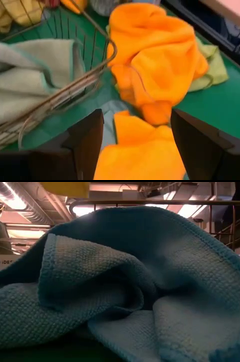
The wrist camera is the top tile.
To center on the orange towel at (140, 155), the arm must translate right.
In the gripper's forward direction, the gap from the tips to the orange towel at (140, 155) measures 0.062 m.
